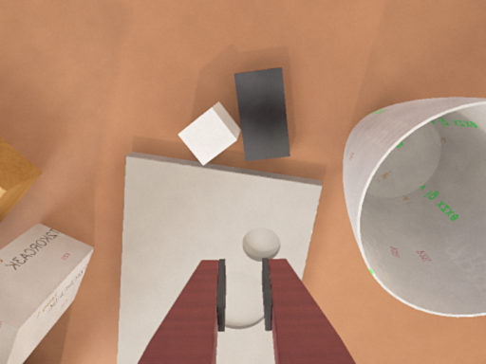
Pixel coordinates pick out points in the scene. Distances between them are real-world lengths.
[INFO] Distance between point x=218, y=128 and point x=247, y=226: 8.3 cm
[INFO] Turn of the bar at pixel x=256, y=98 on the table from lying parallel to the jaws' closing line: 84°
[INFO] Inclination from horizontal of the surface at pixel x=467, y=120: 80°
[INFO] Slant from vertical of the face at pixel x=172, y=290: 90°
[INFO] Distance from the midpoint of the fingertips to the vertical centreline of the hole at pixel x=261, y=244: 8.1 cm
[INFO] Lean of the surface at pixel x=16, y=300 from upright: 0°
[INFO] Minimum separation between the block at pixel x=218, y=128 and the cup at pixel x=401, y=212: 6.8 cm
